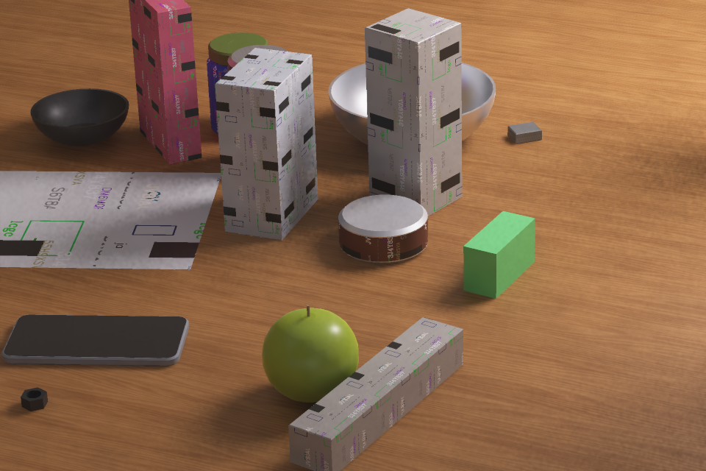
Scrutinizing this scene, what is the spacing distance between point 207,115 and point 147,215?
246 mm

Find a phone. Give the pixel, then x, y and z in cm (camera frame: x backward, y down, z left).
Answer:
(96, 340), at (-171.1, 9.2, 22.4)

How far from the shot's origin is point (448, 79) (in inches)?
74.13

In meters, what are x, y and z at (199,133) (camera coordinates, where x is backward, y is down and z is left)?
(-2.046, -0.106, 0.160)

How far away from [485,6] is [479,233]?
2.301 feet

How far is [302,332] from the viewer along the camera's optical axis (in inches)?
62.58

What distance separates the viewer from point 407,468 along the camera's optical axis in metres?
1.536

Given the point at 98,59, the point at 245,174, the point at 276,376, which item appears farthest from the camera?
the point at 98,59

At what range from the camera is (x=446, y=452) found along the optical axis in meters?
1.554

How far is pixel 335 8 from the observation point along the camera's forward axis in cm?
243.9

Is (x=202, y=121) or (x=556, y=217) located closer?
(x=556, y=217)

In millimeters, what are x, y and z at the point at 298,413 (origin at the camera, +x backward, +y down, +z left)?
(-1611, 147, 45)

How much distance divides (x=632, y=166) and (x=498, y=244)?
0.298 m

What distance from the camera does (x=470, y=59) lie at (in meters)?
2.277

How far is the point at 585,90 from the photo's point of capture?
2.186m

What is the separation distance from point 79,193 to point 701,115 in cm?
67.2

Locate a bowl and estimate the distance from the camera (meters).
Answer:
[80, 115], 2.143 meters

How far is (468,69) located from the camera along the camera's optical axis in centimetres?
211.1

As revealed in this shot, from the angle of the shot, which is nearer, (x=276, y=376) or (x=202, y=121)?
(x=276, y=376)
